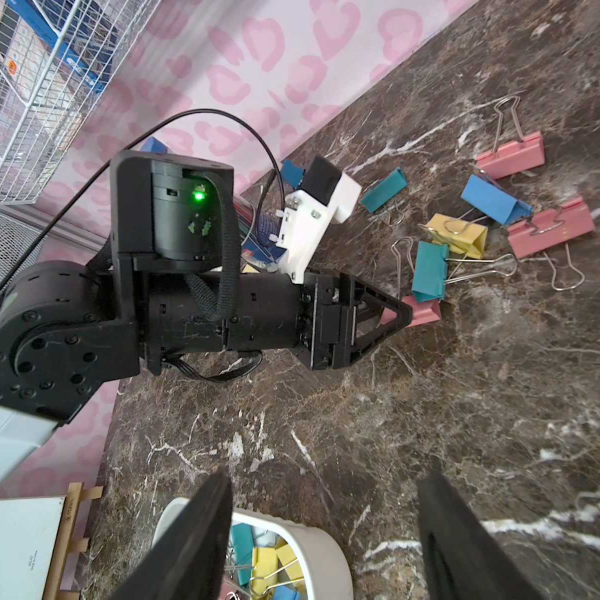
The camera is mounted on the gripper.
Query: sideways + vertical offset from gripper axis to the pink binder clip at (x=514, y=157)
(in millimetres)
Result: Move 161mm right and 63mm up.
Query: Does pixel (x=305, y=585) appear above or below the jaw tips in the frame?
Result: Pixel (x=305, y=585) appears below the jaw tips in the frame.
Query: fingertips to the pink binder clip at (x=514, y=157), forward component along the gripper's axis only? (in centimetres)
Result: That'd be 24.1cm.
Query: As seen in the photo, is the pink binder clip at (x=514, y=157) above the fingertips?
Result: Yes.
